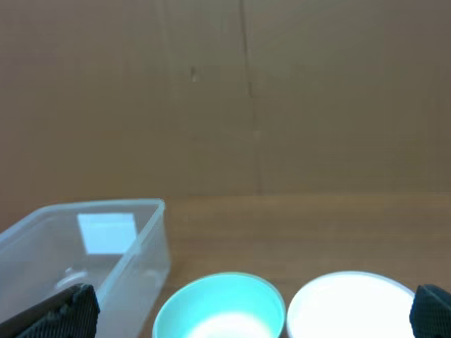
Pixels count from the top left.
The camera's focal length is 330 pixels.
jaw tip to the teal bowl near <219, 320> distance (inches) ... 11
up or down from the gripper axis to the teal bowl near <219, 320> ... down
